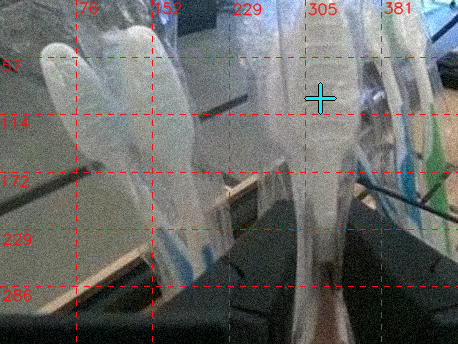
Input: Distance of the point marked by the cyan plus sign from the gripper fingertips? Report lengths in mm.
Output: approx. 28 mm
